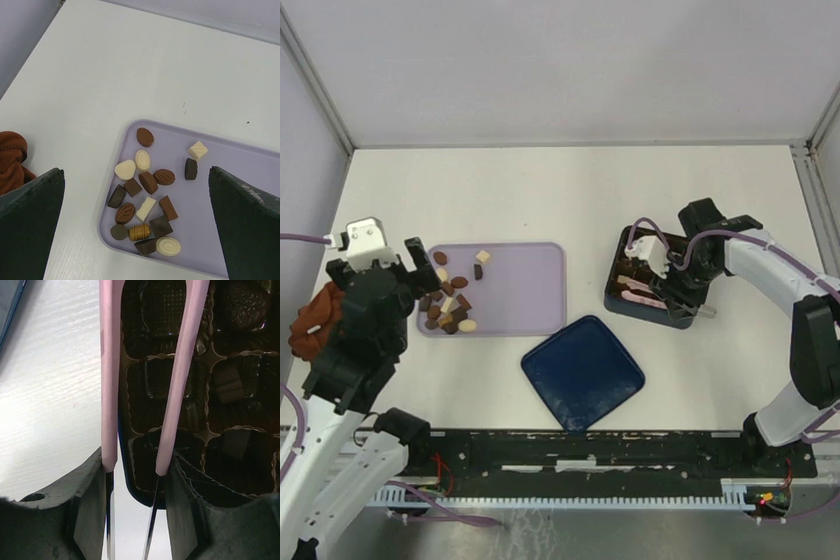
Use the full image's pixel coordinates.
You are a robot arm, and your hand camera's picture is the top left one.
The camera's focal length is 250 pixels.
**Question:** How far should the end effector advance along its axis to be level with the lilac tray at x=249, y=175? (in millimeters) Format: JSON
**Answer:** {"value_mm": 144}

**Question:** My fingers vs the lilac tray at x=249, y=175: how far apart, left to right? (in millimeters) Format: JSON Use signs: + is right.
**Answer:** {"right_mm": 191}

